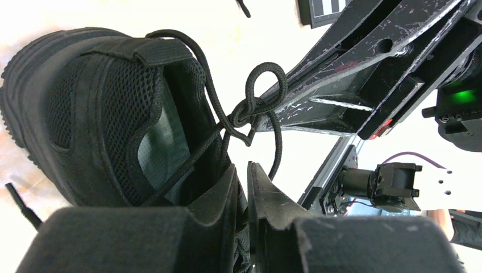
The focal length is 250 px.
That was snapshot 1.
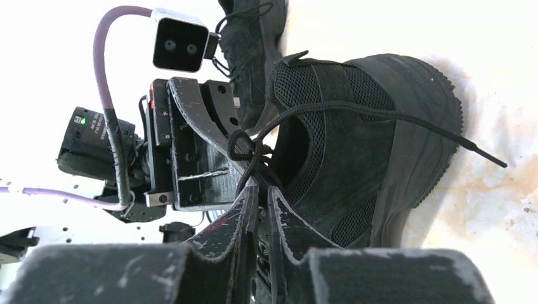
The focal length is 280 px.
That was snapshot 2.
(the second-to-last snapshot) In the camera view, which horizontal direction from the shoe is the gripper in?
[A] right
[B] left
[A]
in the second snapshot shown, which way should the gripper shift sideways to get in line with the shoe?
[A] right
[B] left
[A]
